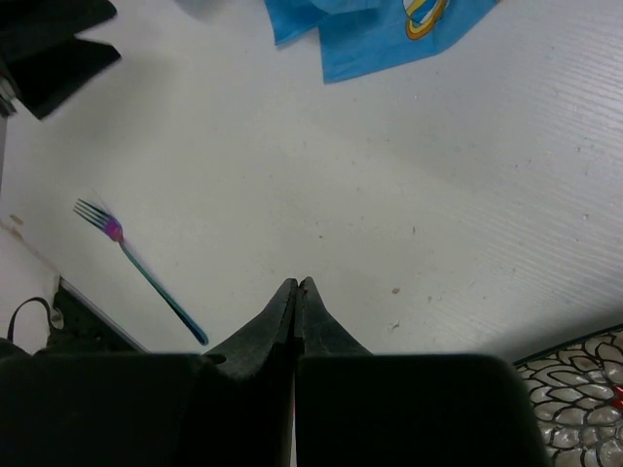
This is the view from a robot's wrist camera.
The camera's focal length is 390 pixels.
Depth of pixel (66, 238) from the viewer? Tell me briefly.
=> Looks like 46.5 cm.
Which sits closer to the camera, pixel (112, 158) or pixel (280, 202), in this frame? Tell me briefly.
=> pixel (280, 202)
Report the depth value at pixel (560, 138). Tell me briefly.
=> 21.9 cm, roughly.
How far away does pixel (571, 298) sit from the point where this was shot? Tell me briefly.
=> Roughly 22.8 cm from the viewpoint.
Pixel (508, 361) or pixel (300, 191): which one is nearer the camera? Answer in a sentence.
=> It's pixel (508, 361).
